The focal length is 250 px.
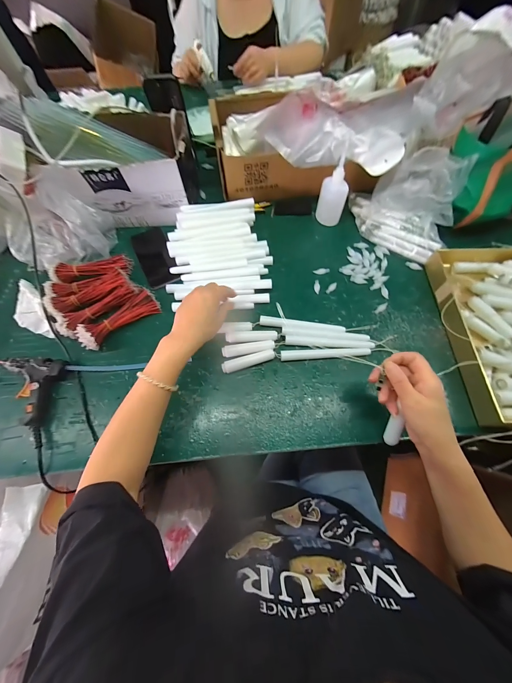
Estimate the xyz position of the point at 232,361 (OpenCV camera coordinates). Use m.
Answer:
(-0.038, 0.032, 0.409)

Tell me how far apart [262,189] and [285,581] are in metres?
0.66

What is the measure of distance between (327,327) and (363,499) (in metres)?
0.37

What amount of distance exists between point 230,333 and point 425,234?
1.384 ft

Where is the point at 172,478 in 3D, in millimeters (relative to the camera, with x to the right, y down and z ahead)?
(-329, 538, 969)

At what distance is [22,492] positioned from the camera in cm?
40.0

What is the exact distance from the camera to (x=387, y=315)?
0.46m

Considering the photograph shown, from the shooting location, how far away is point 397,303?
0.47 m

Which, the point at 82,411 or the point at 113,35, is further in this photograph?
the point at 113,35

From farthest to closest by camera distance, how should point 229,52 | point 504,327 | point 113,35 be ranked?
point 113,35, point 229,52, point 504,327

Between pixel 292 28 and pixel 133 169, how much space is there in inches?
33.98

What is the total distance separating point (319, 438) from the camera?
1.219ft

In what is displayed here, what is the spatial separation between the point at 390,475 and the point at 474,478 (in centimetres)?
81.6

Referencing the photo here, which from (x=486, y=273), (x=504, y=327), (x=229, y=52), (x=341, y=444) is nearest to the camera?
(x=341, y=444)

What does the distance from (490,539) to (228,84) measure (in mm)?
1379

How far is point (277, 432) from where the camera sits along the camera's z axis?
1.235 ft

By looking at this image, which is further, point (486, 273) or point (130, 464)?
point (486, 273)

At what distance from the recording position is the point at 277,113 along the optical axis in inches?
19.11

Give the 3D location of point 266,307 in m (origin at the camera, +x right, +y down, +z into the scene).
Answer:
(0.020, -0.066, 0.471)

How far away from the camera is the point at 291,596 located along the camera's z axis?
22.5 cm

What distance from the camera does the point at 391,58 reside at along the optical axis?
27.98 inches

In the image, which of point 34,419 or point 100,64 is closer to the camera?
point 34,419

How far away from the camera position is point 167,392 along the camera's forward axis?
324 mm
